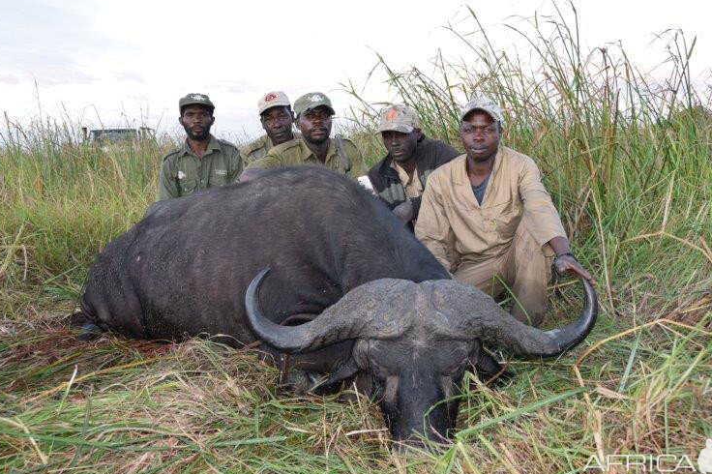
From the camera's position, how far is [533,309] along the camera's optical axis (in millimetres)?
4083

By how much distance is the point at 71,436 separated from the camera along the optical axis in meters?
2.47

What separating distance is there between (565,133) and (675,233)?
125 centimetres

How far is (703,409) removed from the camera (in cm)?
223

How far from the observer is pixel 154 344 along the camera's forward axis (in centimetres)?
423

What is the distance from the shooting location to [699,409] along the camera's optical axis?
7.26ft

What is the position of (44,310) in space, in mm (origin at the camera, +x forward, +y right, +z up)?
(4925, -2586, -608)

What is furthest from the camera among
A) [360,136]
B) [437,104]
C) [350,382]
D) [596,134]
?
[360,136]

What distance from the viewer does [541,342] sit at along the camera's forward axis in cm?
280

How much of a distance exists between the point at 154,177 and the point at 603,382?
7432 mm

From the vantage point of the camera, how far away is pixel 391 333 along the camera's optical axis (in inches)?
104

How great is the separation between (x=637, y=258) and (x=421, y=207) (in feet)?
5.29

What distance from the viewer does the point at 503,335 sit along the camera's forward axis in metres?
2.76

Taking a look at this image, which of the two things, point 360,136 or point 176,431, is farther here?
point 360,136

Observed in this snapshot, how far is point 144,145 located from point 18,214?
3.93 m

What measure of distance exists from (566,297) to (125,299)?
11.1 ft

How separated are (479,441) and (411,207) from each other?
10.4 feet

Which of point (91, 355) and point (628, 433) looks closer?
point (628, 433)

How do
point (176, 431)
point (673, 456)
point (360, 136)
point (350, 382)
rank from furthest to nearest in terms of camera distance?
1. point (360, 136)
2. point (350, 382)
3. point (176, 431)
4. point (673, 456)

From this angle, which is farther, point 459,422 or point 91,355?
point 91,355

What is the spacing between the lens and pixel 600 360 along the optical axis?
3115mm

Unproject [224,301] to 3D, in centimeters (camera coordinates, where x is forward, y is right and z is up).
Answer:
(393, -87, -43)

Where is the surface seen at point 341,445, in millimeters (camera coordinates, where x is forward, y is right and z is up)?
(2557, -61, -903)
